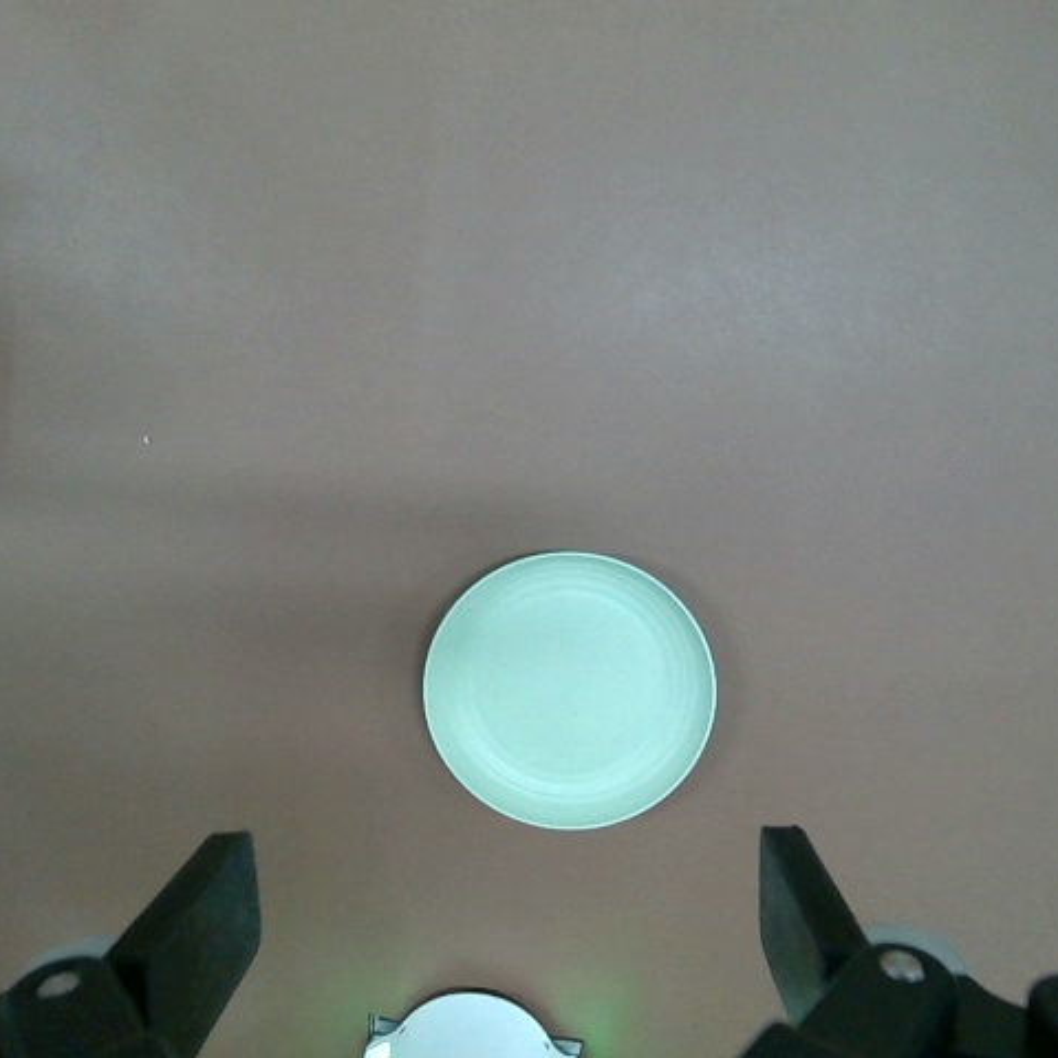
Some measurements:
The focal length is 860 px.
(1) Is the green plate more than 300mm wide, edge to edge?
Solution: nope
